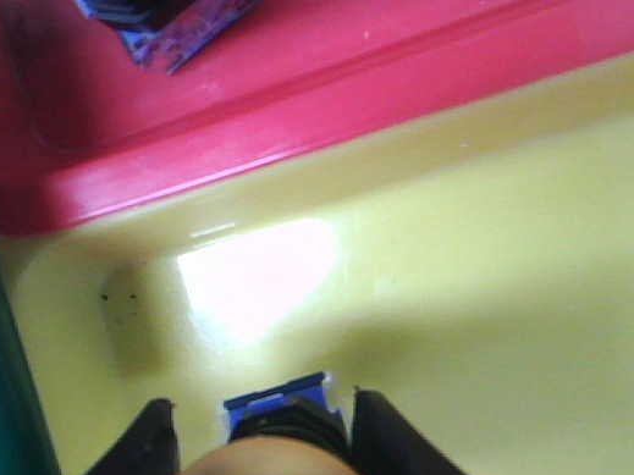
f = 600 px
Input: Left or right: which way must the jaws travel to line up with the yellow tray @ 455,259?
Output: Right.
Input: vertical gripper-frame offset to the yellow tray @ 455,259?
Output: Up by 1.7 centimeters.
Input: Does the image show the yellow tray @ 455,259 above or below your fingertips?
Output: Above.
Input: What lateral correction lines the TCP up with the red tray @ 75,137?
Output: Left by 5.9 centimeters.
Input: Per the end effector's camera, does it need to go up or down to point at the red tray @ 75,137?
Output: Up.
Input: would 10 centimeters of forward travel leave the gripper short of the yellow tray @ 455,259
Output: No.
